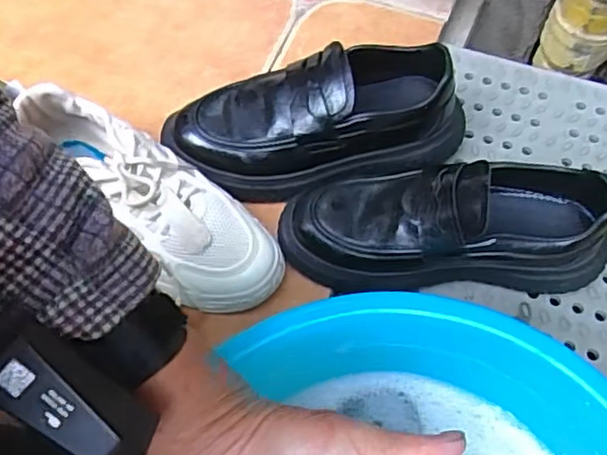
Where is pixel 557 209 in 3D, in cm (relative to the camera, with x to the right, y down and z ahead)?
(22.8, -1.6, 54.4)

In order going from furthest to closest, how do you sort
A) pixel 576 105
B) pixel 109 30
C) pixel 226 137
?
pixel 109 30 > pixel 576 105 > pixel 226 137

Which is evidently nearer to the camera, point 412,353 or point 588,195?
point 412,353

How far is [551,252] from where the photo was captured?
489mm

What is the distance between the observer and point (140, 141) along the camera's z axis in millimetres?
544

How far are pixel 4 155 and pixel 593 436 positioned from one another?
372 mm

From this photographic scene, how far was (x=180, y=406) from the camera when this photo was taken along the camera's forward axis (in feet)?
0.963

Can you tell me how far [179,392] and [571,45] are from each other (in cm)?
57.5

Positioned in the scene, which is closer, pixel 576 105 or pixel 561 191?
pixel 561 191

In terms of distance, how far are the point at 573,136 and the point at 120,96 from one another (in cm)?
48.7

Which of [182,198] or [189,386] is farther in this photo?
[182,198]

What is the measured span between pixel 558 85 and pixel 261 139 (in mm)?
336

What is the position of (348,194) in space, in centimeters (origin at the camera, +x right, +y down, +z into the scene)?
(4.0, -2.9, 54.6)

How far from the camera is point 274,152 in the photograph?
0.569m

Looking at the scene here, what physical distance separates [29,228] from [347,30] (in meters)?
0.536

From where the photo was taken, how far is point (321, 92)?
55.6cm

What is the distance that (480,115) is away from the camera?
0.655 meters

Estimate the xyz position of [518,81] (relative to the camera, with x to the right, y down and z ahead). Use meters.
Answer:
(0.235, -0.160, 0.667)

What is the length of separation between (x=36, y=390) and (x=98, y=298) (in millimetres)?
45

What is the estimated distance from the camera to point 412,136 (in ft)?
1.898

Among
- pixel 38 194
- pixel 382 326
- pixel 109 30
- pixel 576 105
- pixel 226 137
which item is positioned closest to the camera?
pixel 38 194

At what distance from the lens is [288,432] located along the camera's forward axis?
300 mm

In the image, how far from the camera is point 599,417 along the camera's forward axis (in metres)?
0.376
